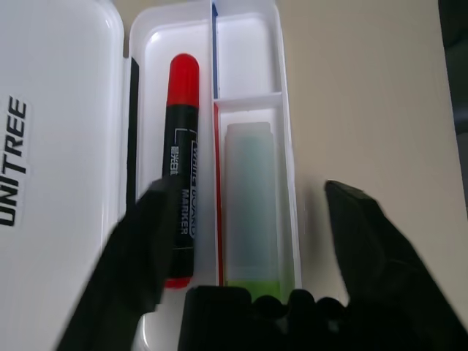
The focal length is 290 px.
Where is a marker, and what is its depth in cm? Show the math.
Position in the image: (180, 129)
Edges: (177, 287), (182, 54)
Span in the image = √((182 - 177)² + (287 - 54)²) = 233 px
Real span ≈ 12.4 cm
Distance = focal length × real span / span in the image = 290 × 12.4 / 233 = 15.4 cm
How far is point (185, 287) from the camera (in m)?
0.144
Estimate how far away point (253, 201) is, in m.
0.146
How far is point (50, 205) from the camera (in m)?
0.128
